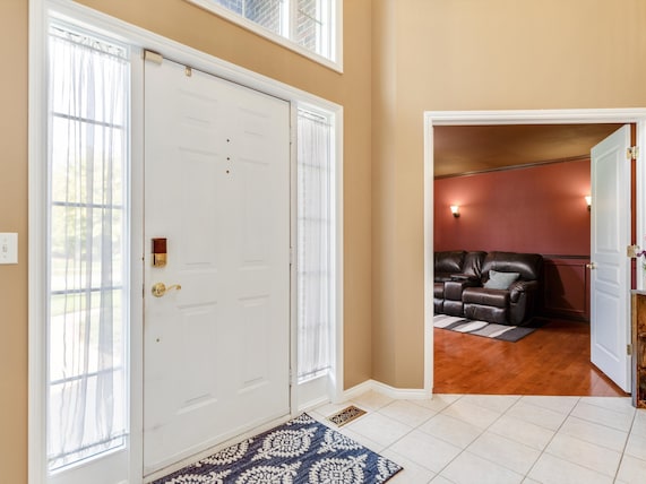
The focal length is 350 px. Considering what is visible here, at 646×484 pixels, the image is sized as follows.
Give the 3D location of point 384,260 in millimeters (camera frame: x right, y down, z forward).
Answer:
(501, 152, 2850)

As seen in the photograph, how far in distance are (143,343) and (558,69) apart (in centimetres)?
340

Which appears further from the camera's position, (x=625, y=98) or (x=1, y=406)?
(x=625, y=98)

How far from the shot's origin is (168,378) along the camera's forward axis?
1.84 metres

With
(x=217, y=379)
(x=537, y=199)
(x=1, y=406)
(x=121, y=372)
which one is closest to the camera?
(x=1, y=406)

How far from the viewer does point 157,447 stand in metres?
1.81

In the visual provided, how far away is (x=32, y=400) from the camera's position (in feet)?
4.62

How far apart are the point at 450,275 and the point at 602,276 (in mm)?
3056

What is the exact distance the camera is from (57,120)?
153 cm

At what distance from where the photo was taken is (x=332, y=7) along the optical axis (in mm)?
2655

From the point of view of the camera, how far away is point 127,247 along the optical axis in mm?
1719

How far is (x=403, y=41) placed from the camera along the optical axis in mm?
2739

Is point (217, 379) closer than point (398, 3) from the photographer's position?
Yes

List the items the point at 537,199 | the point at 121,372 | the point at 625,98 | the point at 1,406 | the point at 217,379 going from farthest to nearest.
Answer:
the point at 537,199, the point at 625,98, the point at 217,379, the point at 121,372, the point at 1,406

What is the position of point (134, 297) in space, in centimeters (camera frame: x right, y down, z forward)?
(-93, 28, 172)

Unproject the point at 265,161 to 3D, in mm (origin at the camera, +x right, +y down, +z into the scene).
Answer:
(-374, -525, 2261)

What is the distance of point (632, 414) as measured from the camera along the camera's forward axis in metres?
2.48

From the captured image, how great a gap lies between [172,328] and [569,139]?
5.32 metres

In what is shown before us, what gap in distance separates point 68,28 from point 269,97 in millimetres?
1070

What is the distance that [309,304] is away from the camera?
259 cm

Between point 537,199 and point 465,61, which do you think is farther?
point 537,199

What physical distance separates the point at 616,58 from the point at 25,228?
3.86 m

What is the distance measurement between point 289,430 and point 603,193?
3521 mm
